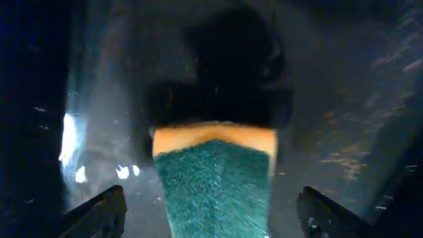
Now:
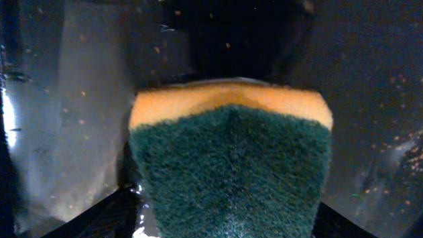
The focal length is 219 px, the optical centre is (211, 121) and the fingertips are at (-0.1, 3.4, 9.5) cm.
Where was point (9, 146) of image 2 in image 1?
[62, 160]
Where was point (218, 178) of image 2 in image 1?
[207, 185]
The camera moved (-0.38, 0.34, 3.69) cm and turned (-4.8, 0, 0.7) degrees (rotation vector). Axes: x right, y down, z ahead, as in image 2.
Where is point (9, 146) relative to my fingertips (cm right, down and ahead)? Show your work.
In image 1: (62, 160)
Lens distortion: small
Without the rotation = (62, 160) rotated by (4.8, 0, -0.7) degrees = (64, 143)
Parallax in x = 64 - 9 = 55 px
Pixels from centre = 64 - 211 = -147 px
Depth = (focal length · move right - pixels from centre · move ahead) / parallax = (219 · (-0.38) - (-147) · 3.69) / 55 = (-83.22 - (-542.43)) / 55 = 459.21 / 55 = 8.3 cm
Right of the camera = (x - centre x) · depth / focal length = (9 - 211) · 8.3 / 219 = -7.7 cm
Down from the camera = (y - centre y) · depth / focal length = (146 - 121) · 8.3 / 219 = 0.9 cm
Offset = (right, down, depth) - fingertips = (-7.7, 0.9, 8.3) - (-0.1, 3.4, 9.5) = (-7.6, -2.5, -1.2) cm
Between the fingers? no
